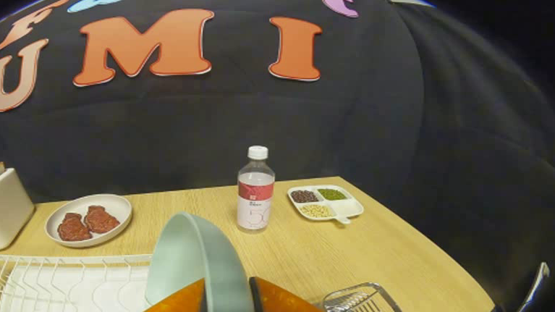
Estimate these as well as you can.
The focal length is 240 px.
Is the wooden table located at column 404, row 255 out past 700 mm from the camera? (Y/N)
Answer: N
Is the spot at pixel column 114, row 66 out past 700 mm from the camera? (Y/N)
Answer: N
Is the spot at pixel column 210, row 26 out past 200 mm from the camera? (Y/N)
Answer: Y
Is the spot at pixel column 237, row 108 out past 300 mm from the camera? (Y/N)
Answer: Y
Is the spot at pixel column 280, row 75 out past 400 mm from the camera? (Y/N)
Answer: Y
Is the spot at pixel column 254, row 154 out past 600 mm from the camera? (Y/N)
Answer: N
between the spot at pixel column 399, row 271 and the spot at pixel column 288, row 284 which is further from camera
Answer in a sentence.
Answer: Comparing the spot at pixel column 288, row 284 and the spot at pixel column 399, row 271, the more distant object is the spot at pixel column 399, row 271.
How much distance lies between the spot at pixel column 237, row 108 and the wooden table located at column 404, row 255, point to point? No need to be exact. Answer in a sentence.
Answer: Measured in 3D, the distance from the spot at pixel column 237, row 108 to the wooden table located at column 404, row 255 is 525 mm.
